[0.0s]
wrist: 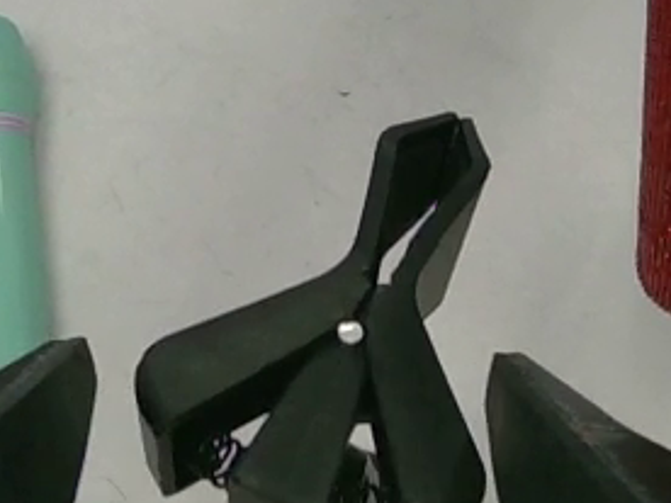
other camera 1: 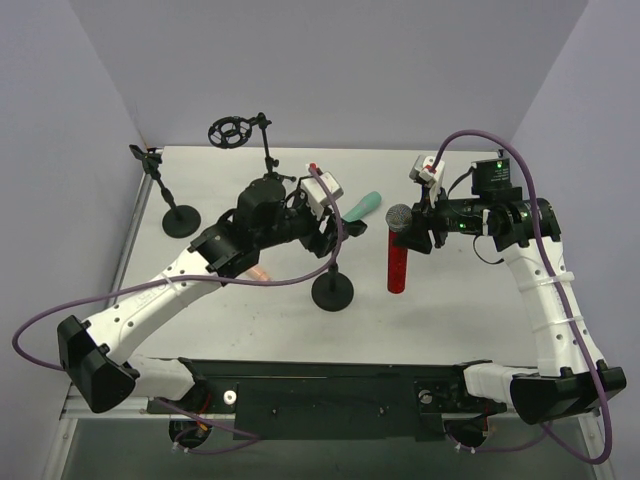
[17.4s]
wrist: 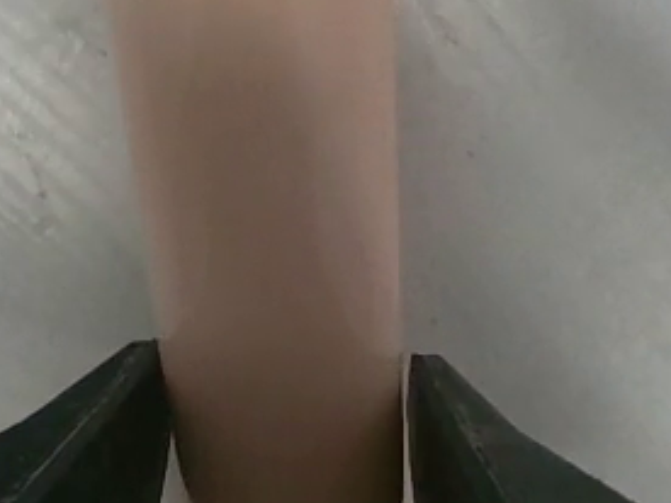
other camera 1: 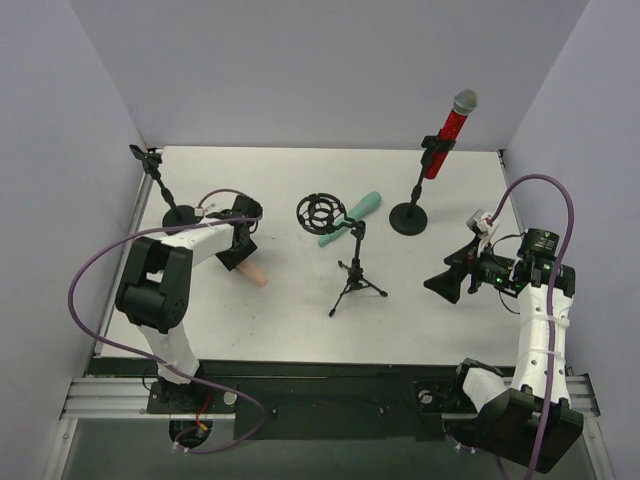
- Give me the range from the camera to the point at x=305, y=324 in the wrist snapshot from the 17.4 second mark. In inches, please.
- approximately 4.9 inches
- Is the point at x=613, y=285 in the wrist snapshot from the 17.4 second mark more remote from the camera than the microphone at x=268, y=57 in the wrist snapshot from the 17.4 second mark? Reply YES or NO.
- YES
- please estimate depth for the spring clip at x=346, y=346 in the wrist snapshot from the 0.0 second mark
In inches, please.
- approximately 5.6 inches
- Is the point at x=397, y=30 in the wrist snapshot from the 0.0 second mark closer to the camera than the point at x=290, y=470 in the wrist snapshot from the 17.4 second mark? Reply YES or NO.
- NO
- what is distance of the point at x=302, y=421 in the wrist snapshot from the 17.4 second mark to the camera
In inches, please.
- approximately 5.1 inches
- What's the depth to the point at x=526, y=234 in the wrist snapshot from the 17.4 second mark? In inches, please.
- approximately 6.1 inches
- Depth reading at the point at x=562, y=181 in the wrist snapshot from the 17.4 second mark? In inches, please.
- approximately 6.0 inches
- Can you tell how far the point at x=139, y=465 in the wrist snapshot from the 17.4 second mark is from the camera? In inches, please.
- approximately 5.2 inches
